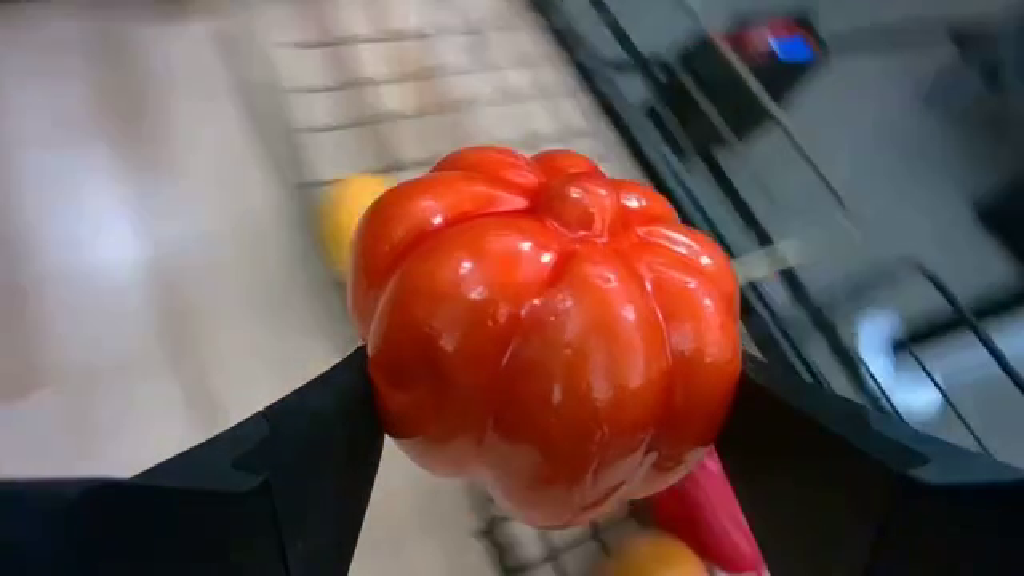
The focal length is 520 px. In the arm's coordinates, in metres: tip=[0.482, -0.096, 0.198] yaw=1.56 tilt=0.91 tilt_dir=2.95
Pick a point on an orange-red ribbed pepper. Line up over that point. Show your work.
Orange-red ribbed pepper: pixel (548, 327)
Going straight down, the gripper lands at: (560, 373)
Error right in the picture: about -0.012 m
Error up in the picture: about -0.005 m (as if seen from straight overhead; perspective puts the point's pixel above the landing spot)
Picture right, in the arm's axes = (cos(yaw), sin(yaw)) = (cos(1.56), sin(1.56)) = (0.011, 1.000)
Picture up, in the arm's axes = (-sin(yaw), cos(yaw)) = (-1.000, 0.011)
Move = error right * picture right + error up * picture up = -0.012 * (0.011, 1.000) + (-0.005) * (-1.000, 0.011) = (0.005, -0.012) m
New position = tip + move = (0.482, -0.096) + (0.005, -0.012) = (0.487, -0.108) m
Distance to move = sqrt(0.005^2 + (-0.012)^2) = 0.013 m
Already lined up (within 0.02 m)? 0.013 < 0.02, so yes
